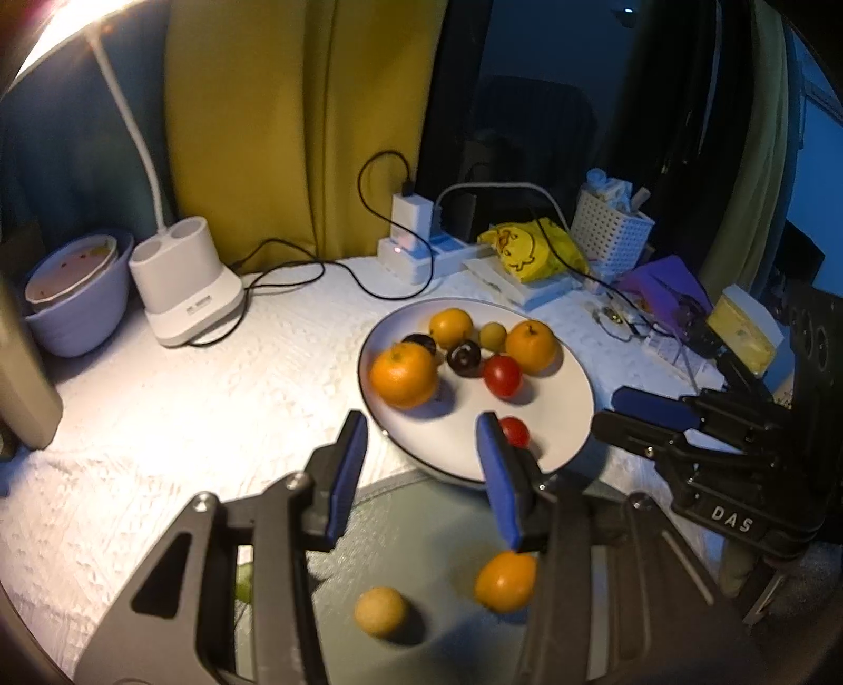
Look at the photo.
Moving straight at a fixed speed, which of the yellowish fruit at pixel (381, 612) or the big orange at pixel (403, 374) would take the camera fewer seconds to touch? the yellowish fruit
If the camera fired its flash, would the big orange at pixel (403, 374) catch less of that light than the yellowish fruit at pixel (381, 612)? yes
